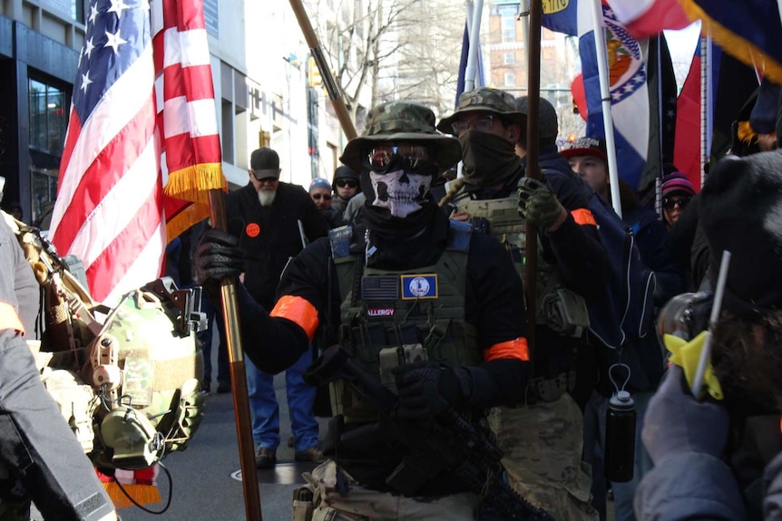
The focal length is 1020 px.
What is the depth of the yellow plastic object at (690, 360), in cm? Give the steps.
Opposite edges: (701, 332), (720, 400)
Physical size ≈ 11.4 cm
Size in pixels = sqrt((720 - 701)^2 + (400 - 332)^2) = 71 px
Distance from the camera = focal length * physical size / size in pixels = 1020 * 11.4 / 71 = 163.8 cm
